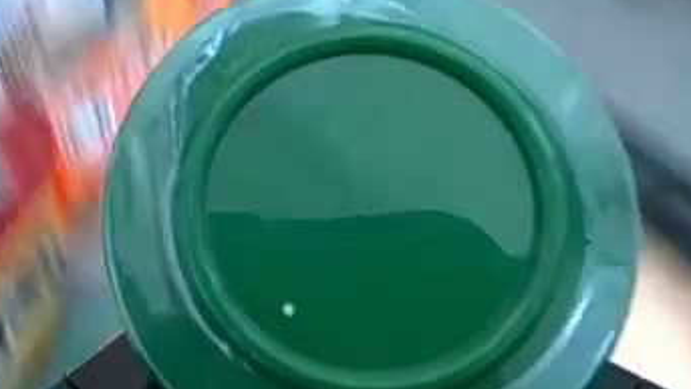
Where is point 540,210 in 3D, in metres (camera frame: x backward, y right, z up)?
(-0.066, 0.019, -0.002)

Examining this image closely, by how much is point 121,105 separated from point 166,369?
0.117 m

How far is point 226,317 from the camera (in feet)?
0.196

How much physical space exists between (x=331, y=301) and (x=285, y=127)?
0.057 ft

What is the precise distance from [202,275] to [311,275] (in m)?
0.010

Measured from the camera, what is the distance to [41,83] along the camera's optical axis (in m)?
0.169

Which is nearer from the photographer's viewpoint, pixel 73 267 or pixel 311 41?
pixel 311 41

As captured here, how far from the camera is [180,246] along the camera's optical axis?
0.203 ft

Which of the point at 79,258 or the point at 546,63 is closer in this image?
the point at 546,63

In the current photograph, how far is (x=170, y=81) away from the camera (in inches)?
2.61

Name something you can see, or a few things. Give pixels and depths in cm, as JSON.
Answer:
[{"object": "green lid", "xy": [371, 220], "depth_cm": 6.3}]

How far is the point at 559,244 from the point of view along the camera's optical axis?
66 millimetres

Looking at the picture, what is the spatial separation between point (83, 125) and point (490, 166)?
120 mm

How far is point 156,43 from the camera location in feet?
0.620

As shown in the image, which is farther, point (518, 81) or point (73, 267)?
point (73, 267)

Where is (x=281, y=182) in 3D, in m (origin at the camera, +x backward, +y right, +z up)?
(-0.064, -0.006, 0.001)

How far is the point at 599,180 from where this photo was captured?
2.72 inches

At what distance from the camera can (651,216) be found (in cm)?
31.8
